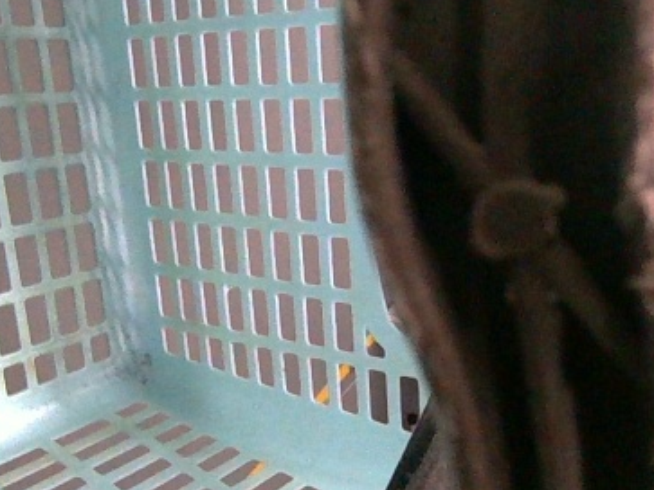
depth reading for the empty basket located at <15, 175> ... 31.8 centimeters.
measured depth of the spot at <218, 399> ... 33.3 centimeters.
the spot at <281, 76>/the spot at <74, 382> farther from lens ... The spot at <74, 382>.
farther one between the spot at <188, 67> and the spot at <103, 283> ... The spot at <103, 283>.
